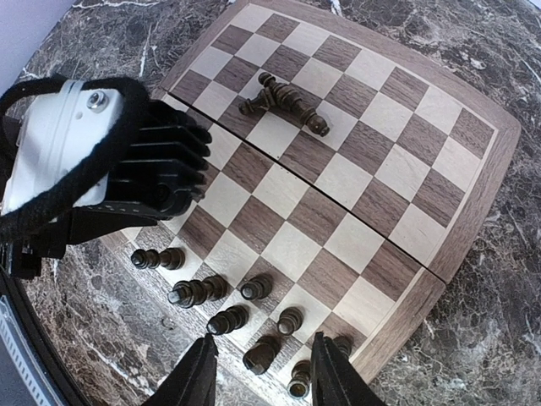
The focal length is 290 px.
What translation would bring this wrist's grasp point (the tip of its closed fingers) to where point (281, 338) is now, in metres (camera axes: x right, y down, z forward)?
(0.013, 0.039, 0.087)

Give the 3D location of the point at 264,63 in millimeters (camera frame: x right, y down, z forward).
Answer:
(1, -116, 221)

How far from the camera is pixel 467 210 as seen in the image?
16.3 centimetres

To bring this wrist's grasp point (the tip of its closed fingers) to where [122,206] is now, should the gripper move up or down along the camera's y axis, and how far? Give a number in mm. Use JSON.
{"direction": "up", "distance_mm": 51}

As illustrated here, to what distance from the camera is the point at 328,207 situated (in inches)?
7.41

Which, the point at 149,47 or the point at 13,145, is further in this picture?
the point at 149,47

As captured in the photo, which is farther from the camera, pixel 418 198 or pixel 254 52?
pixel 254 52

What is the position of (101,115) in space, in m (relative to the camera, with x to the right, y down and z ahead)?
(-0.048, -0.026, 0.075)

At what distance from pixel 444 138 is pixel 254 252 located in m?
0.158

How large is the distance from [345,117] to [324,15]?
0.355 feet

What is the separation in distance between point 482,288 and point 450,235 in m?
0.062

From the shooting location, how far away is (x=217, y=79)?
0.229 metres

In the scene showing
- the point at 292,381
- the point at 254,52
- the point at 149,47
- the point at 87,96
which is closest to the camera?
the point at 87,96

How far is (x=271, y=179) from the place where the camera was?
0.661 feet

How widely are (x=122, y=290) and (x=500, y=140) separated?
35.0cm

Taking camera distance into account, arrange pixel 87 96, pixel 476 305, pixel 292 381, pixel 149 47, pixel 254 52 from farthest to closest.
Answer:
pixel 149 47 → pixel 254 52 → pixel 476 305 → pixel 292 381 → pixel 87 96

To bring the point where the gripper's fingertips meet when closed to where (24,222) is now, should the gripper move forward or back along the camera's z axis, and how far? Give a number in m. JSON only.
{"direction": "back", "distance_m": 0.039}

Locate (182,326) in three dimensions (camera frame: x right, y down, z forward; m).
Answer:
(-0.061, 0.093, 0.202)

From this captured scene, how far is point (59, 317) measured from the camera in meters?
0.266

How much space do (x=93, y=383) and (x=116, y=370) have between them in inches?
1.89

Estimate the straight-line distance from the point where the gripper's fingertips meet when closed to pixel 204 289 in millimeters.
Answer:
84

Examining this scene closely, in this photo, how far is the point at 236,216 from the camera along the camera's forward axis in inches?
8.02

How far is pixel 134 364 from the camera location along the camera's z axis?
23.2cm

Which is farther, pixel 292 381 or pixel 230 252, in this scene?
pixel 230 252

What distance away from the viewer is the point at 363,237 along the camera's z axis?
179 mm

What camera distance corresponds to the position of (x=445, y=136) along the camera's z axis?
6.89 inches

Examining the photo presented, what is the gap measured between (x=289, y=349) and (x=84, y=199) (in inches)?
6.34
